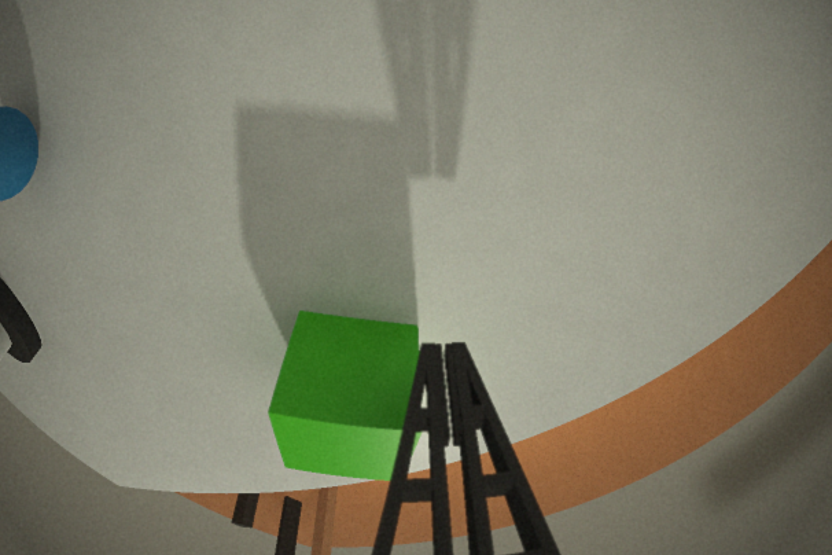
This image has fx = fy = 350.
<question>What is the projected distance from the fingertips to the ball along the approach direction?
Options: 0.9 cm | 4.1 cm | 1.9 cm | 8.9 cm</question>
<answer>0.9 cm</answer>
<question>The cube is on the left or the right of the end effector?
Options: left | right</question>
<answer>left</answer>
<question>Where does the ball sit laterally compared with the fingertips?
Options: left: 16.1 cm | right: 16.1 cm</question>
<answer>left: 16.1 cm</answer>
